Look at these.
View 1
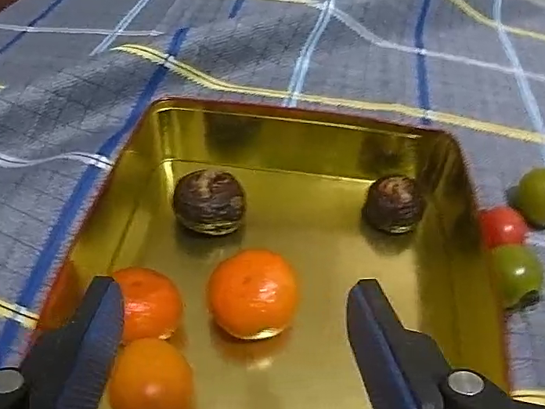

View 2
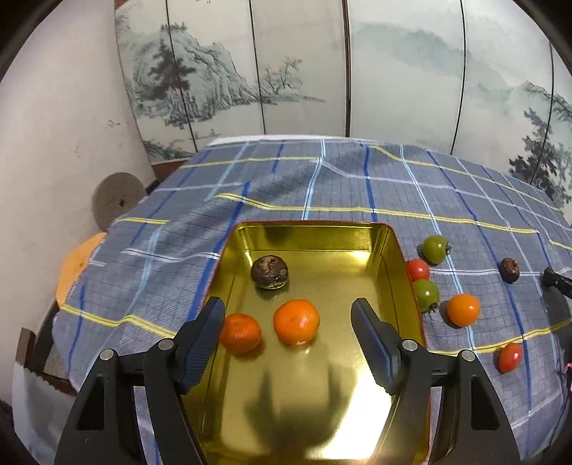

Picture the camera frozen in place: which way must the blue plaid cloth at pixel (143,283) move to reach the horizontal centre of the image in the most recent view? right
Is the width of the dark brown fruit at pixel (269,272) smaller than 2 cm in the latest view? no
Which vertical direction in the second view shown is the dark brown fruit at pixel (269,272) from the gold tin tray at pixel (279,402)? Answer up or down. up
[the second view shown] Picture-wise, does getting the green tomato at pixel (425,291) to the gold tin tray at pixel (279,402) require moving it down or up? down
